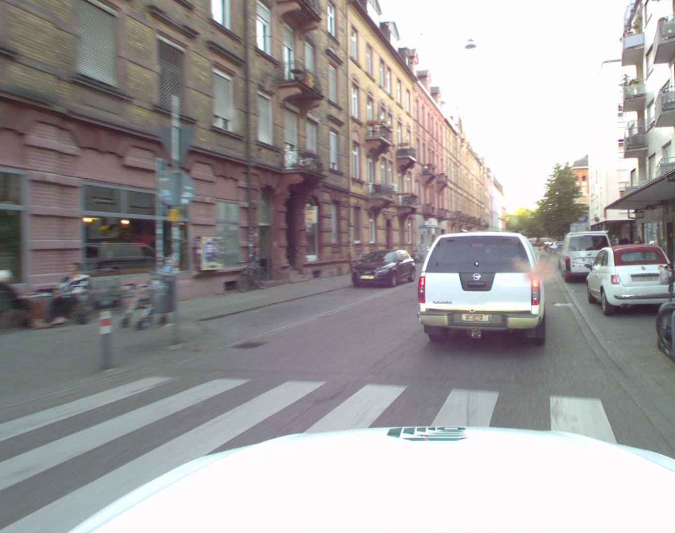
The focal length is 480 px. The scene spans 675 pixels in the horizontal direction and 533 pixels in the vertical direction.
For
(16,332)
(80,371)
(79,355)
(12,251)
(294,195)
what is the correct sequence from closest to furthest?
(80,371), (79,355), (16,332), (12,251), (294,195)

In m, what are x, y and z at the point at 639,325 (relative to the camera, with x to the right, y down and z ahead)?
(5.51, 1.07, 7.94)

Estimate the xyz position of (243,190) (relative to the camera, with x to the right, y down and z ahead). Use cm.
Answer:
(-314, -266, 1764)

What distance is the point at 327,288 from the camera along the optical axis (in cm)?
1739

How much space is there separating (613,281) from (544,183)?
191 feet

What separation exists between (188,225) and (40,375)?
8.68m

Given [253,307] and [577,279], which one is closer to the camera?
[253,307]

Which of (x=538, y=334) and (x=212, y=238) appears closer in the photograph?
(x=538, y=334)

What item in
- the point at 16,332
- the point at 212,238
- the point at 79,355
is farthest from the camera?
the point at 212,238

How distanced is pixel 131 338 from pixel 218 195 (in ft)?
26.6

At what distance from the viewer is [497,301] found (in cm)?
628

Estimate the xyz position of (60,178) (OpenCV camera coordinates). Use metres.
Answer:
(-5.78, -1.90, 11.41)

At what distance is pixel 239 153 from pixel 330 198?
751 cm

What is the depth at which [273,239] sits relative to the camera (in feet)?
64.9

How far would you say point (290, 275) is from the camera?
794 inches

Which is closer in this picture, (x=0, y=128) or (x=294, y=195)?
(x=0, y=128)

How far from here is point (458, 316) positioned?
6.53 meters

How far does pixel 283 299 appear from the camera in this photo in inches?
566

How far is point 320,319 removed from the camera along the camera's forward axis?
10.8 meters

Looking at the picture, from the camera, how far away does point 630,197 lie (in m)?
22.1

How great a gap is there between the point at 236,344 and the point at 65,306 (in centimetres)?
420

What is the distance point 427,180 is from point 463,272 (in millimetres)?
36753

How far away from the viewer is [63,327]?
33.8ft
